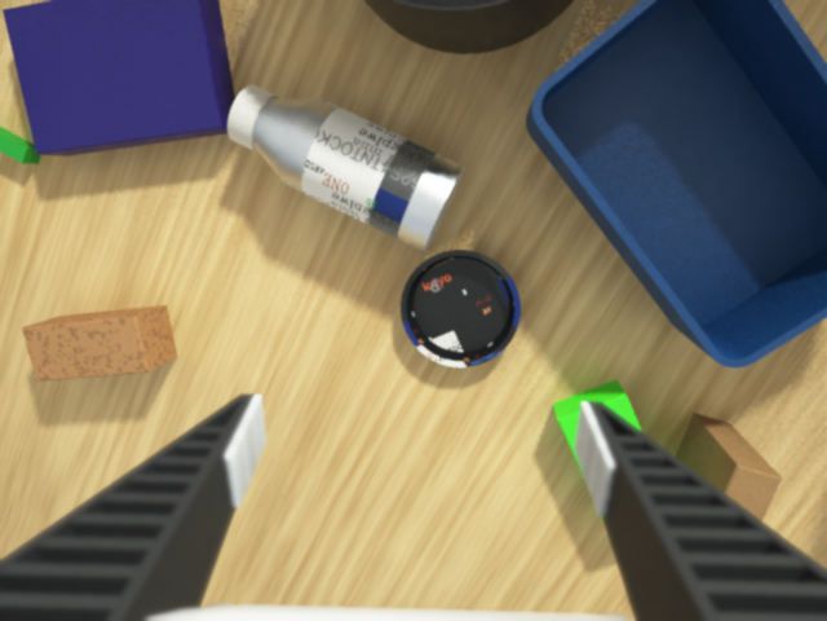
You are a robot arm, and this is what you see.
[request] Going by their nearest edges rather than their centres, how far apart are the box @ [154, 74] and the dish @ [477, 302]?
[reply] 12.4 cm
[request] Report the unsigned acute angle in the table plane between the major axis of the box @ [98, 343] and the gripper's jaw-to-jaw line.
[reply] 8°
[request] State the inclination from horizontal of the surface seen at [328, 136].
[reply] 24°
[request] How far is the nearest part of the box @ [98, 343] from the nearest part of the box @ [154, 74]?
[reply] 9.4 cm
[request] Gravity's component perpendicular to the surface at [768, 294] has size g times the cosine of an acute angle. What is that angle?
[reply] 89°
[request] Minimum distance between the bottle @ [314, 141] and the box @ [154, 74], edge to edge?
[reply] 0.8 cm
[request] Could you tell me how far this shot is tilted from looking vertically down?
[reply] 15°
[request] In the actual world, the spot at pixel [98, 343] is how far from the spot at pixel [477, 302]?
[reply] 21.7 cm
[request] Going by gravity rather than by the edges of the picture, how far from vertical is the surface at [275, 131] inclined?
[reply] 65°
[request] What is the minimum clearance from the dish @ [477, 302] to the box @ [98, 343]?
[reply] 14.6 cm
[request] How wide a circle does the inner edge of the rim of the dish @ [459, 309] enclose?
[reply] 5.9 cm
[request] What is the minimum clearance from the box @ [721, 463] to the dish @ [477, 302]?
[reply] 11.0 cm
